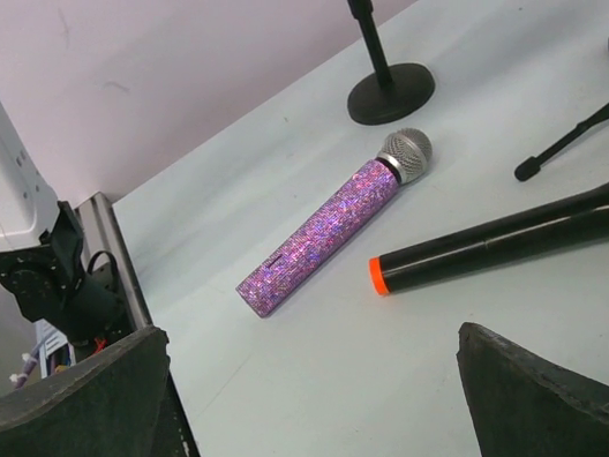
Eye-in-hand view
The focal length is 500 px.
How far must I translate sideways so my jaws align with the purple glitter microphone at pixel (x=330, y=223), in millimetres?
15 to the right
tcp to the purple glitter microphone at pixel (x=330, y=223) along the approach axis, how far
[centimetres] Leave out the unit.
24.7
